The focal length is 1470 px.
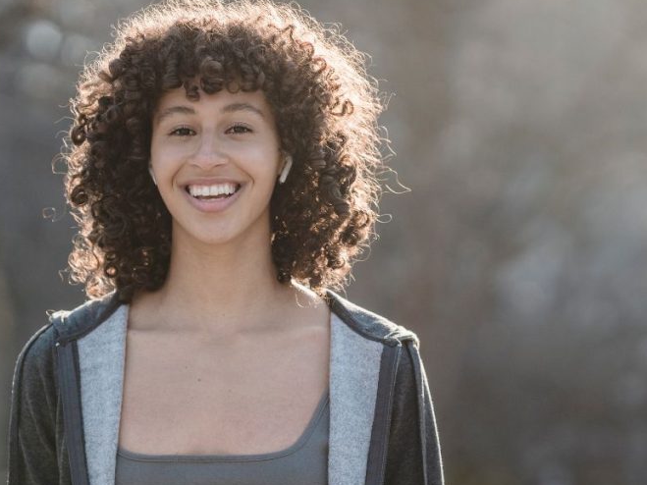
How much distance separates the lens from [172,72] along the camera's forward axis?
2.87 metres

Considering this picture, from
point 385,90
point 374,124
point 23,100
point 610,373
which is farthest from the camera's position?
point 610,373

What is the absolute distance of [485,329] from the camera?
2295 cm

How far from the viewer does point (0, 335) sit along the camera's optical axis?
14.4 metres

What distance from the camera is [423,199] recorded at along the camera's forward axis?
50.1 feet

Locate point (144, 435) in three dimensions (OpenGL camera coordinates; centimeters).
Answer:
(-34, -37, -279)

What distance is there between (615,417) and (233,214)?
21.5 metres

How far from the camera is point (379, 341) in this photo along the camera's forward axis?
9.52 ft

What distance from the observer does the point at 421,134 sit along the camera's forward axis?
1511 cm

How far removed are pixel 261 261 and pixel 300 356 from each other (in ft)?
0.75

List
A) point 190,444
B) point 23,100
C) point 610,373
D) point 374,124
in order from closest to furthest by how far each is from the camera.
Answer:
point 190,444 → point 374,124 → point 23,100 → point 610,373

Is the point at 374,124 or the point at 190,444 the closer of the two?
the point at 190,444

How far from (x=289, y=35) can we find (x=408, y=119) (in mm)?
12250

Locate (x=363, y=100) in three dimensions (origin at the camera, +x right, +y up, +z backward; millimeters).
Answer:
(89, 314, -3251)

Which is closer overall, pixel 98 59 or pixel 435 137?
pixel 98 59

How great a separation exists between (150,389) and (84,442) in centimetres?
17

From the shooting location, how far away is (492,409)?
74.5 feet

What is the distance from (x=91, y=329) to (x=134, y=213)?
0.28 m

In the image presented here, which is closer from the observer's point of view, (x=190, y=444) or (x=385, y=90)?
(x=190, y=444)

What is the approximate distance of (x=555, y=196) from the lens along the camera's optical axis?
678 inches

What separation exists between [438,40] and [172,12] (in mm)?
11987

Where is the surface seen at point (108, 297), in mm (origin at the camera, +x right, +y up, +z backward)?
(-443, -115, -3038)

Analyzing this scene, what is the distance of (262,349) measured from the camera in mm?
2923
